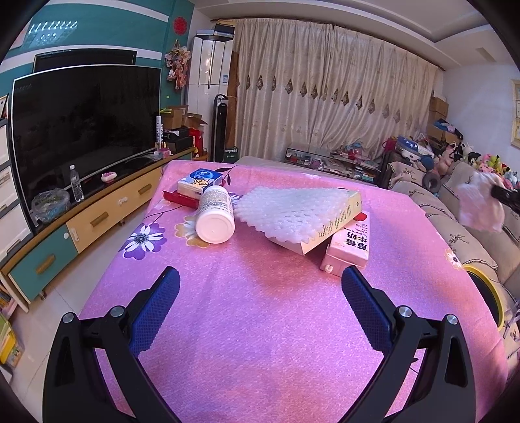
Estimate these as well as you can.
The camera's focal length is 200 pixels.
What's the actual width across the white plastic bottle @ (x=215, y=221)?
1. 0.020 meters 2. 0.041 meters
2
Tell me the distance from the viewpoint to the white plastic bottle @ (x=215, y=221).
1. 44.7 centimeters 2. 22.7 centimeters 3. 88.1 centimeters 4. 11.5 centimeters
2
